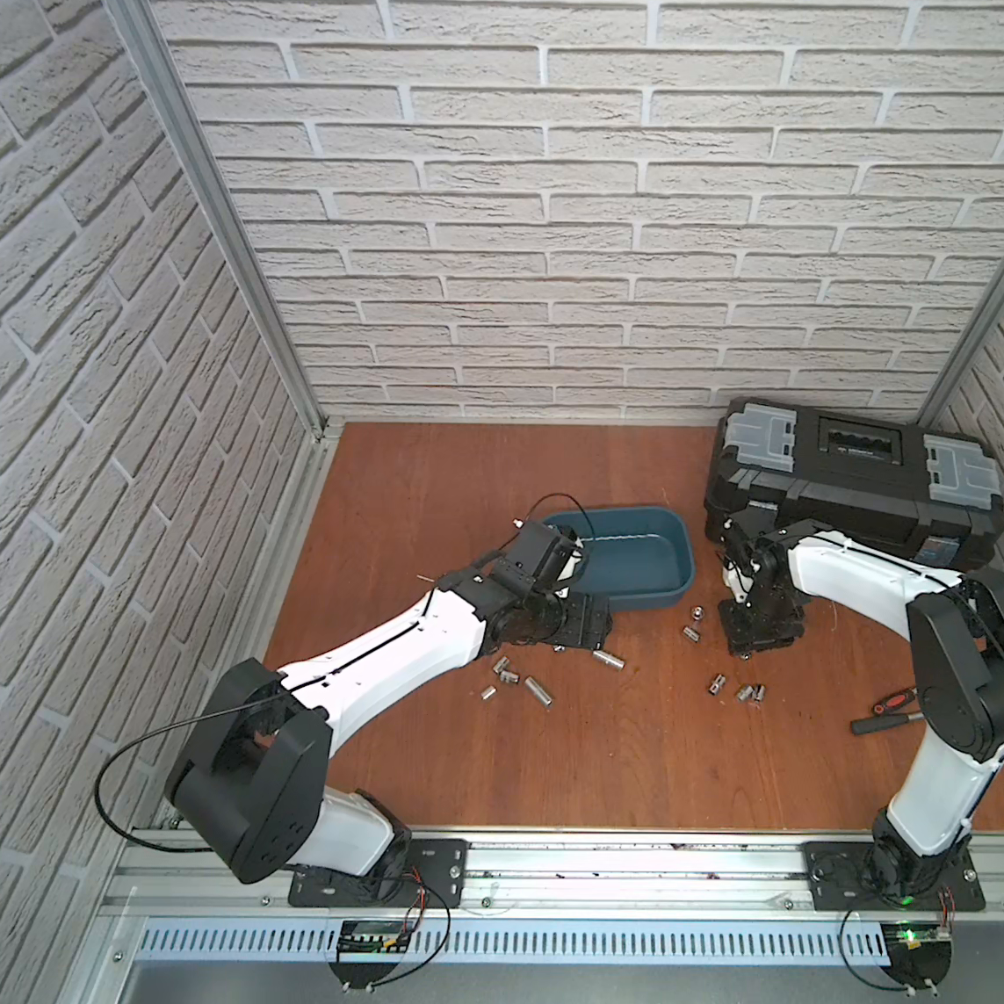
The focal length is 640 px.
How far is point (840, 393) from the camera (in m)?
1.220
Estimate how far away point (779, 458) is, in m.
0.944
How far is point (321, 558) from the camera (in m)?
1.041
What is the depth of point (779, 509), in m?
0.936
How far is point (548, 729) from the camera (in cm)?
86.9
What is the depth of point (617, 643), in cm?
95.1
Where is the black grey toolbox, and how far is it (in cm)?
(913, 484), 91.2 cm
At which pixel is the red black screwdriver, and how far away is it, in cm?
(892, 711), 87.6 cm
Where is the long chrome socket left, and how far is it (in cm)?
(535, 687), 89.5 cm
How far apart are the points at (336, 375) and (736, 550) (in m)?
0.807
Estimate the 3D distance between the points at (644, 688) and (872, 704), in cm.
31.9
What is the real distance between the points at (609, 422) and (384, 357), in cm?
43.6
